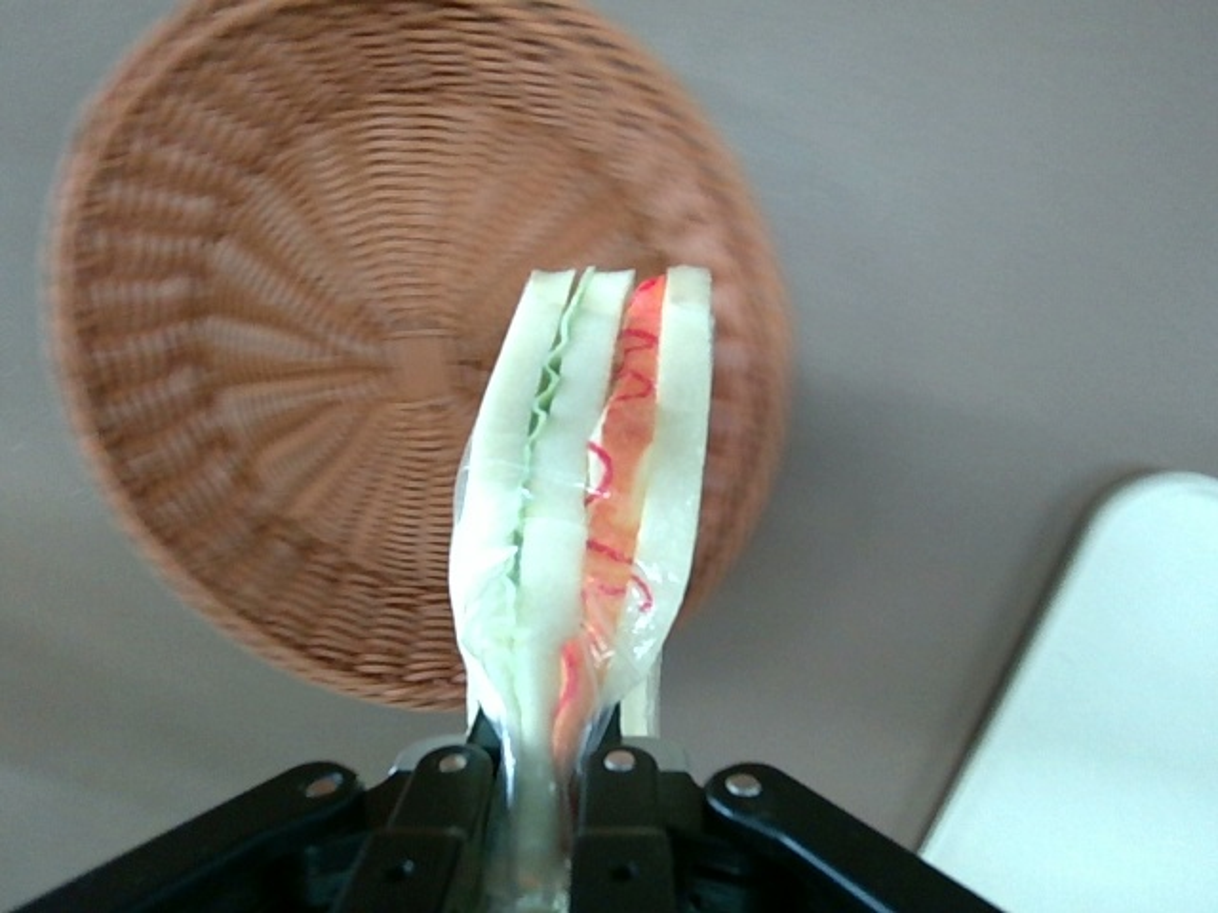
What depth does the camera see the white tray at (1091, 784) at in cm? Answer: 35.6
